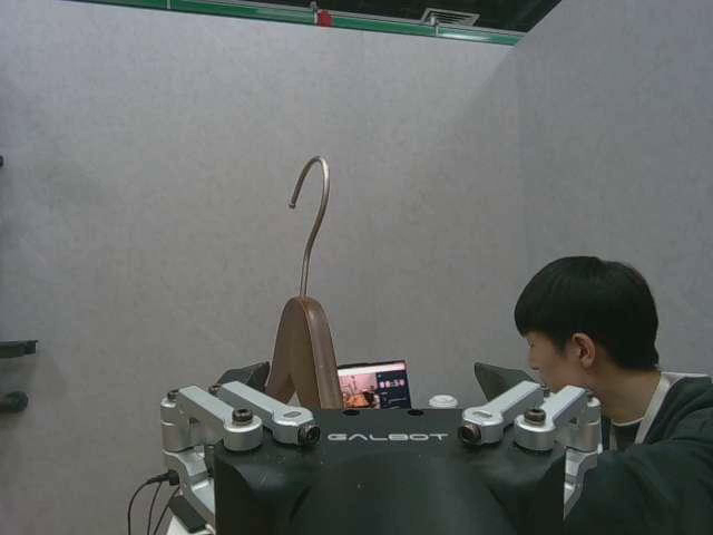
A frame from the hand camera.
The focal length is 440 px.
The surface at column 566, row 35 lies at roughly one hundred forty-five centimetres from the camera.
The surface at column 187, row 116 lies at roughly one hundred forty-two centimetres from the camera.
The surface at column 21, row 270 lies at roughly one hundred twenty-nine centimetres from the camera.
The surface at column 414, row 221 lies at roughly one hundred fifty-nine centimetres from the camera.
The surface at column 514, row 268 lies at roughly one hundred sixty-seven centimetres from the camera.
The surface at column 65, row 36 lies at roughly one hundred thirty-five centimetres from the camera.
